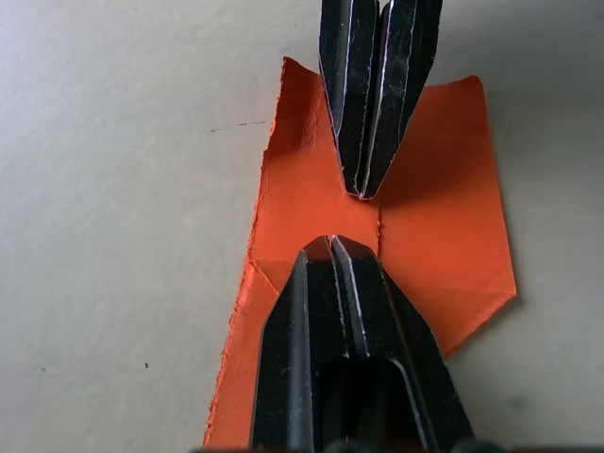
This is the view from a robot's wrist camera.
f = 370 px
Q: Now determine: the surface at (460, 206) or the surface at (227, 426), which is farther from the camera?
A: The surface at (460, 206), it's more distant.
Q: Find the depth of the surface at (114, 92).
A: It's about 15.0 cm away.
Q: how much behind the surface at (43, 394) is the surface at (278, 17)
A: Something like 7.3 cm.
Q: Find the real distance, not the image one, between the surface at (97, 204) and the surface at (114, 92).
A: roughly 5.5 cm
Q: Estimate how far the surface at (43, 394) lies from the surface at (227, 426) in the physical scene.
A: Just about 4.9 cm.
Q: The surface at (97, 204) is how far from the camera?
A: Roughly 12.2 cm.
